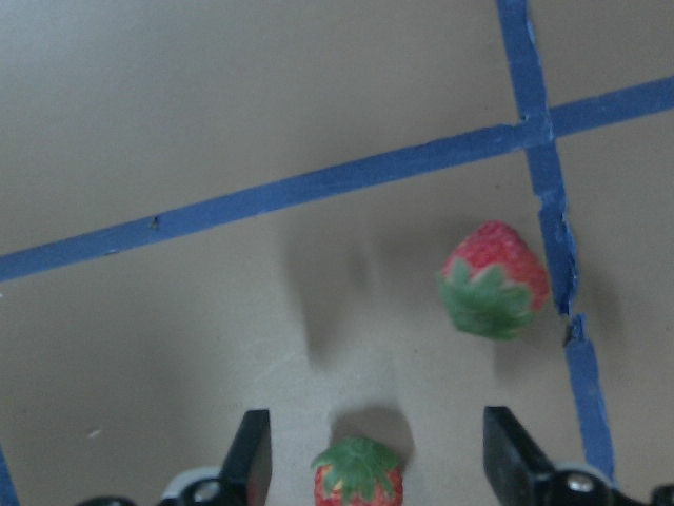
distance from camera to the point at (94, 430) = 20 centimeters
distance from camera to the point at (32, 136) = 18 centimeters
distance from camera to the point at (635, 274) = 16 centimeters
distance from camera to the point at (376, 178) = 17 centimeters
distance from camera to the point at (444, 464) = 18 centimeters
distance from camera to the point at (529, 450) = 12 centimeters
